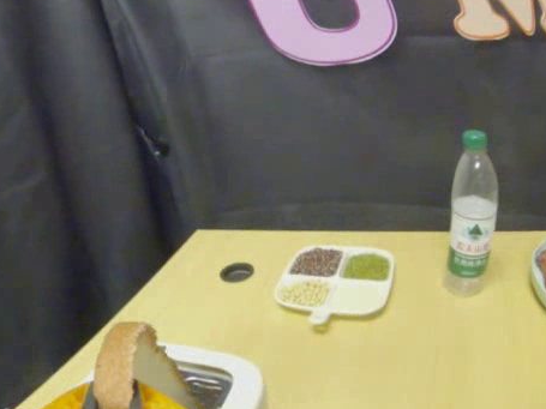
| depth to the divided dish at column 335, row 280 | 22.3in. |
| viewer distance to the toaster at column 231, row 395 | 8.0in. |
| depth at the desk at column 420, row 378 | 15.0in. |
